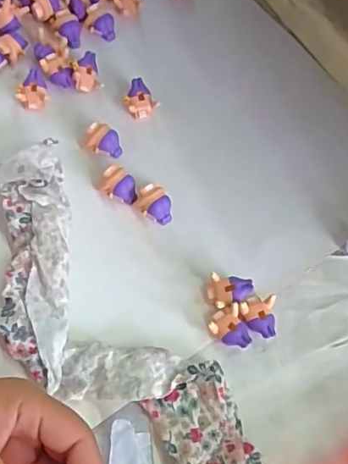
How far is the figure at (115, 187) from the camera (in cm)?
38.2
